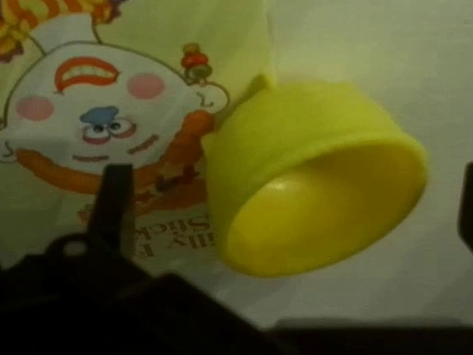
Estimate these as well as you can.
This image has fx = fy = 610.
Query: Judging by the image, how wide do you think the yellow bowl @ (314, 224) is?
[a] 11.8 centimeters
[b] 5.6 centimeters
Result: b
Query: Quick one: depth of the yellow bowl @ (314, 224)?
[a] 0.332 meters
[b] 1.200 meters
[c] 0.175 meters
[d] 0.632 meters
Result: c
